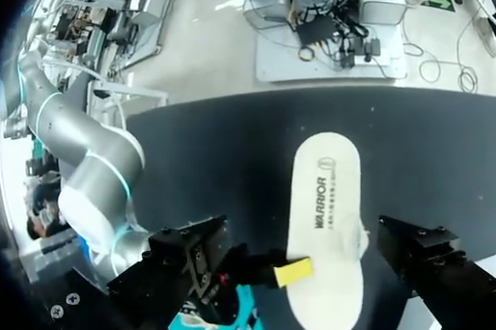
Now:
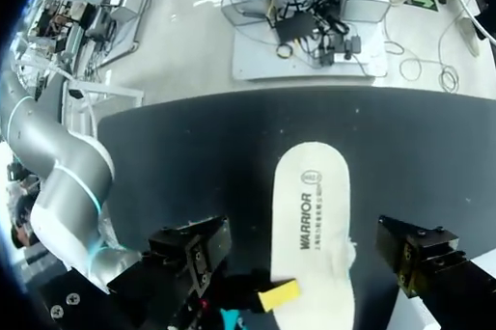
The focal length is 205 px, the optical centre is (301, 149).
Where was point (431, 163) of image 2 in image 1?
[444, 159]
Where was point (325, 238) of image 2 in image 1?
[338, 219]
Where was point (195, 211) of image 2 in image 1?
[217, 200]
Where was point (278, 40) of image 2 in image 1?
[300, 43]
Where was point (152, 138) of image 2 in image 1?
[180, 133]
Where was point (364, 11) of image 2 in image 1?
[382, 13]
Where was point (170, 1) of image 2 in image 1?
[191, 5]
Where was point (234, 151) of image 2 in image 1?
[258, 146]
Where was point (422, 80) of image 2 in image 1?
[441, 81]
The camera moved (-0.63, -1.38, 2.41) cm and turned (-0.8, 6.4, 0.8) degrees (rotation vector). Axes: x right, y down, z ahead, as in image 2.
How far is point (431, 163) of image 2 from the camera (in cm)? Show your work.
Same point in image 1: (444, 159)
Lens distortion: too large to triangulate
Depth by eye ≈ 31.0 cm
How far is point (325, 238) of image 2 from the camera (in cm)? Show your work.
Same point in image 1: (338, 219)
Lens distortion: too large to triangulate
Depth by eye ≈ 16.6 cm
